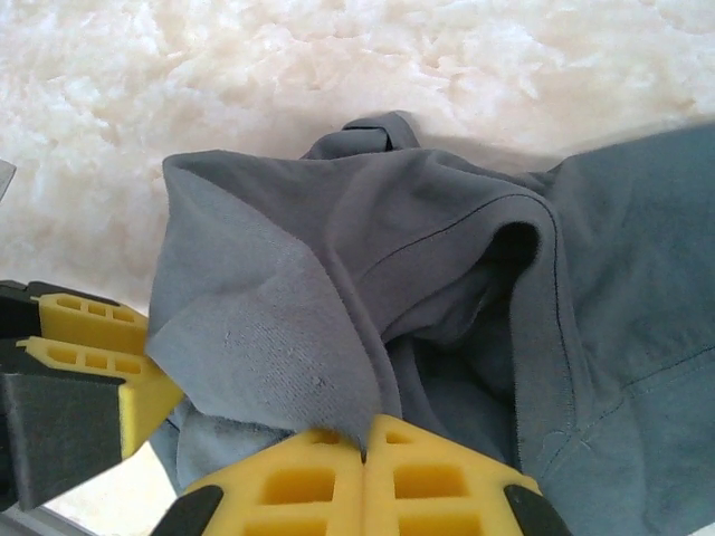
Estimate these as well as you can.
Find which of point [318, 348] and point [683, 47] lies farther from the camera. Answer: point [683, 47]
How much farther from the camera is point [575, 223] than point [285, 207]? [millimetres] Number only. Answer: 35
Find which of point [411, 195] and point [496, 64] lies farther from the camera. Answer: point [496, 64]
